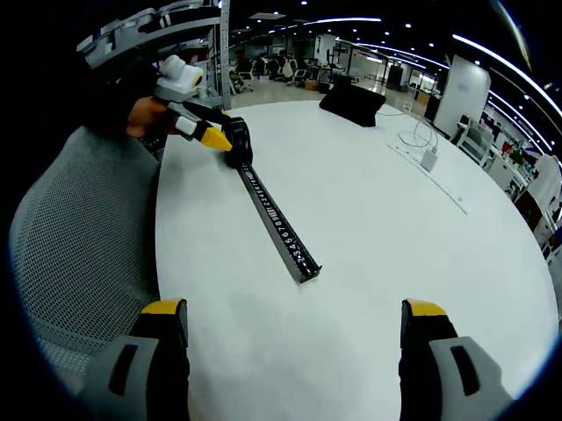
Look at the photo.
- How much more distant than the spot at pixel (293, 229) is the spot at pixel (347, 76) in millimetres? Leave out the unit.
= 3603
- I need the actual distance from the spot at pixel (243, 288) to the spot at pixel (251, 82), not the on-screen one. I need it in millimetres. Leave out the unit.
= 5402
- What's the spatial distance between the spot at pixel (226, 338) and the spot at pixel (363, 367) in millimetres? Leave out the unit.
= 146
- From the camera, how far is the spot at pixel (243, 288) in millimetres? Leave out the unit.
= 192
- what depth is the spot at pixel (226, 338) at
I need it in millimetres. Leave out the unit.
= 153
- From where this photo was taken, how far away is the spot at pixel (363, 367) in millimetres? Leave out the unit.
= 133
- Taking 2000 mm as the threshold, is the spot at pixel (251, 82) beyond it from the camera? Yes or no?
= yes
